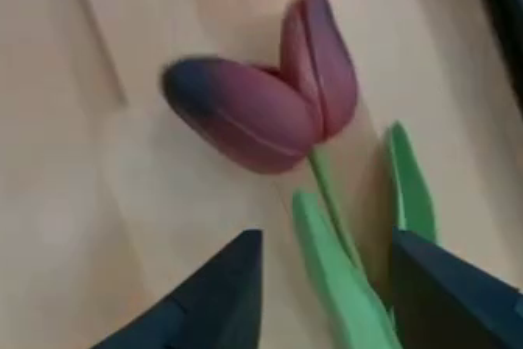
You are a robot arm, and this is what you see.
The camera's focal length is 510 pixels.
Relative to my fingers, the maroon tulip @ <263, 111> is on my left.
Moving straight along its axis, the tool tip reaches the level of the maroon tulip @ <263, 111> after 3.8 centimeters.
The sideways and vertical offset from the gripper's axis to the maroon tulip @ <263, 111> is 1.8 centimeters to the left and 2.2 centimeters up.
